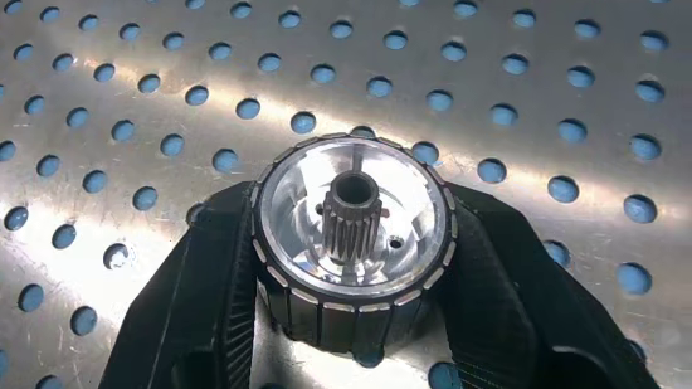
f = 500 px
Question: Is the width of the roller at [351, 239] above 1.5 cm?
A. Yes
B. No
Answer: A

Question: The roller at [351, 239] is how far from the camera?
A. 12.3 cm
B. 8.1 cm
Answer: B

